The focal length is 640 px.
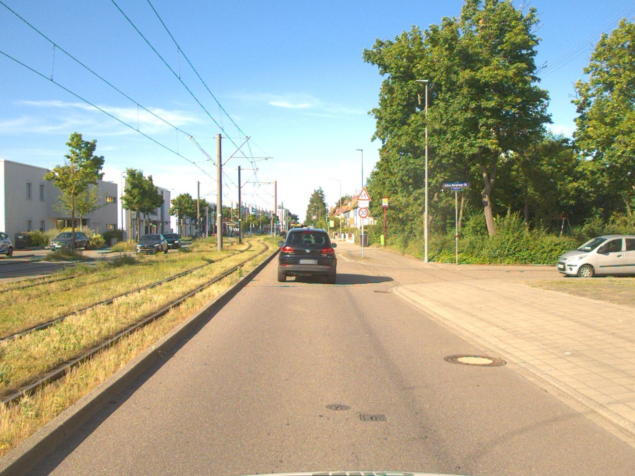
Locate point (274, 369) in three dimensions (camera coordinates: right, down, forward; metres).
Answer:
(-0.49, 1.44, 7.37)

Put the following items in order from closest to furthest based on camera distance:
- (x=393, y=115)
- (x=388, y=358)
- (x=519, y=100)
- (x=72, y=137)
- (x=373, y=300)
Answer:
(x=388, y=358) → (x=373, y=300) → (x=519, y=100) → (x=393, y=115) → (x=72, y=137)

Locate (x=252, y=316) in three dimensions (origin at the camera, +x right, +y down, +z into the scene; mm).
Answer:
(-1192, 1382, 11838)

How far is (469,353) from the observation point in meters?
8.52

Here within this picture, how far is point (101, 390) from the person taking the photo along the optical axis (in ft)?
19.2

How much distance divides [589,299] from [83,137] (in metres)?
33.2

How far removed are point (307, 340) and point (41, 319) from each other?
4714 mm

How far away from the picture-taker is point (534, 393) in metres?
6.39

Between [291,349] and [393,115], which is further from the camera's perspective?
[393,115]

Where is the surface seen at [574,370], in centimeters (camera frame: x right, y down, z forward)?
(296, 146, 734)

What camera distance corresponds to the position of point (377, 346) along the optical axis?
9.09 meters

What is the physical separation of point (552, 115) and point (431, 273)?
12.0 m

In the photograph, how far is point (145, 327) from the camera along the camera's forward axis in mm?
9968

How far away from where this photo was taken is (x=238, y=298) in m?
14.9

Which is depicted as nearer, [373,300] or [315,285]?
[373,300]

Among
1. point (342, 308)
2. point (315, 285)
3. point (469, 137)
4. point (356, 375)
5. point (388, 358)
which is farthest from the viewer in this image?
point (469, 137)

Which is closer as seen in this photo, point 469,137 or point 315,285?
point 315,285

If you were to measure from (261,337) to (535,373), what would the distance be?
4.02 metres

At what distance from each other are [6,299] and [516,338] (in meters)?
11.2

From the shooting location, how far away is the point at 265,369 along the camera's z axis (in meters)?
7.33

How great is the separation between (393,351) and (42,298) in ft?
30.8

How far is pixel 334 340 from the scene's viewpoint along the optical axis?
31.2 ft

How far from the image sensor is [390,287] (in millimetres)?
19284
